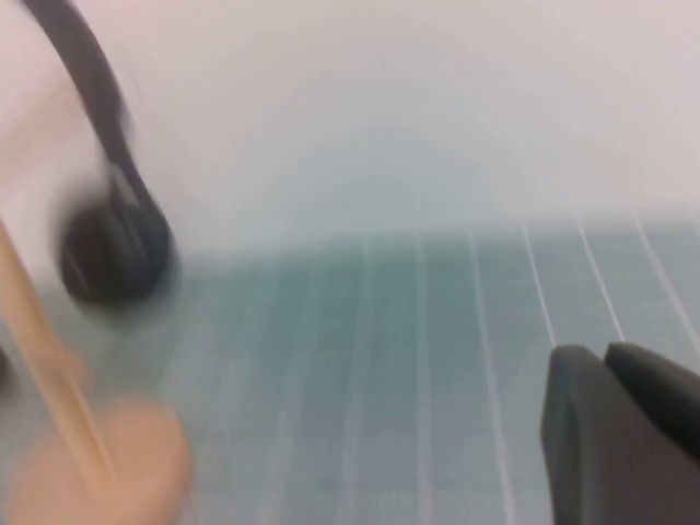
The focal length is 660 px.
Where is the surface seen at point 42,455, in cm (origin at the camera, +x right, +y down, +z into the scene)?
(-21.3, 13.2, 47.4)

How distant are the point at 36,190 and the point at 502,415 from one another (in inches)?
19.86

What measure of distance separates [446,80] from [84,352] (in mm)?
401

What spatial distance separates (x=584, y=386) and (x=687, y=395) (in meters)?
0.014

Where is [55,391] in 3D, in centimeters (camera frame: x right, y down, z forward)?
(-16.6, 7.1, 38.8)

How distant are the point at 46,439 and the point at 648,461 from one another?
1.623ft

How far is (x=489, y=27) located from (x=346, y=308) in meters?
0.266

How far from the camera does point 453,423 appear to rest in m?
0.460

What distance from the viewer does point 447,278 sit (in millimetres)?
619

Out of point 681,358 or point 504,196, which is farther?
point 504,196

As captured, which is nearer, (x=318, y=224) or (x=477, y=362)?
(x=477, y=362)

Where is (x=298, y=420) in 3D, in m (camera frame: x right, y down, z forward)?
(-0.032, 0.111, 0.484)

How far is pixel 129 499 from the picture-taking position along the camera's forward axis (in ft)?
1.391

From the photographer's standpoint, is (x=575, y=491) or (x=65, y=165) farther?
(x=65, y=165)

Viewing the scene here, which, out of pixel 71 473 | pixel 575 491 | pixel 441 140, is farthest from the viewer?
pixel 441 140

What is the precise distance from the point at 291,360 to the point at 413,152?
0.220m

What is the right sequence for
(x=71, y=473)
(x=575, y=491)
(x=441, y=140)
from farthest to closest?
(x=441, y=140) > (x=71, y=473) > (x=575, y=491)

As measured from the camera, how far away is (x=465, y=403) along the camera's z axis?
1.559 feet

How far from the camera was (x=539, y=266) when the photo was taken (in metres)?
0.612

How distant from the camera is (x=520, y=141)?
1.939ft

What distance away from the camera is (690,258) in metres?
0.586

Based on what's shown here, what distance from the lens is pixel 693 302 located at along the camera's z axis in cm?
53.5

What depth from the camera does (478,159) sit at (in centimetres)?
60.3
